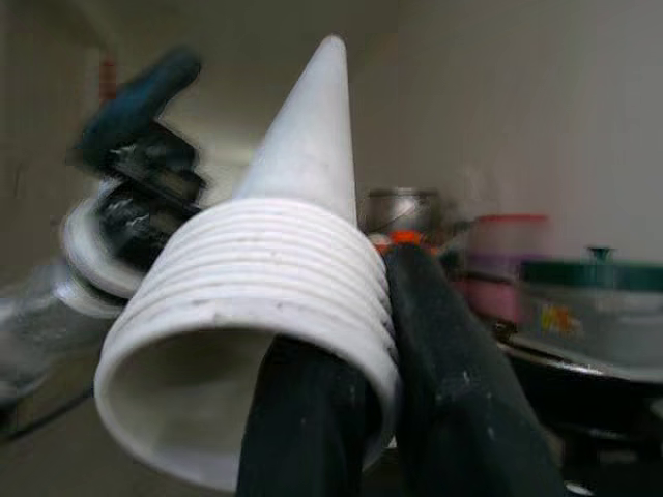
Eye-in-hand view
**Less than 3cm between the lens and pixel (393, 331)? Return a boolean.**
false

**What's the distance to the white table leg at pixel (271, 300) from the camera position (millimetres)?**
~57mm

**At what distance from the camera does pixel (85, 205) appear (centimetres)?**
~23.6cm

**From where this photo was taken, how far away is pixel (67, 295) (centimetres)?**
~24.8cm

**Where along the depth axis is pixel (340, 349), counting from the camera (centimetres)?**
~5.7cm

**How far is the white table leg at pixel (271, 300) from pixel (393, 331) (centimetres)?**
~2.1cm

